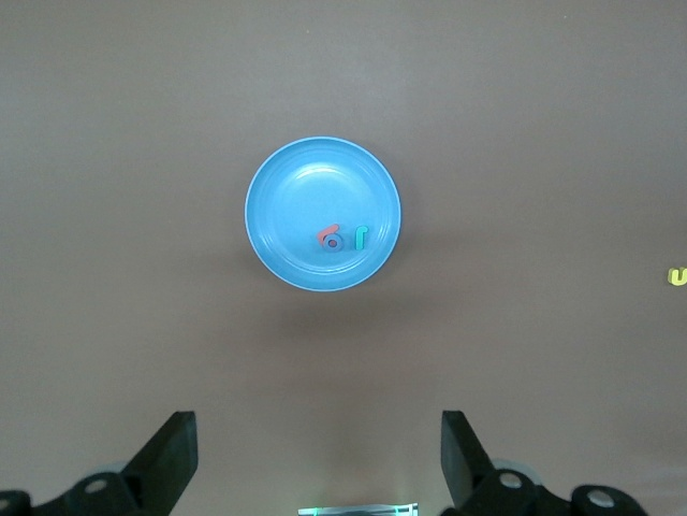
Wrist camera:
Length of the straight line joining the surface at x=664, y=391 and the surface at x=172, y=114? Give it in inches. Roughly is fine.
The distance is about 31 in.
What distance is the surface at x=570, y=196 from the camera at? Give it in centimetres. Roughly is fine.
Around 55 cm.
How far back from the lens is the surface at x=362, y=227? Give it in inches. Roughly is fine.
It's about 21 in away.
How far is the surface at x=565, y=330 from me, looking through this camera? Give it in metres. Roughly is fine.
0.59 m from the camera.
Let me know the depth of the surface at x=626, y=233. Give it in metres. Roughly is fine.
The surface at x=626, y=233 sits about 0.56 m away.
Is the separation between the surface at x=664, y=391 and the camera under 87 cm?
Yes.
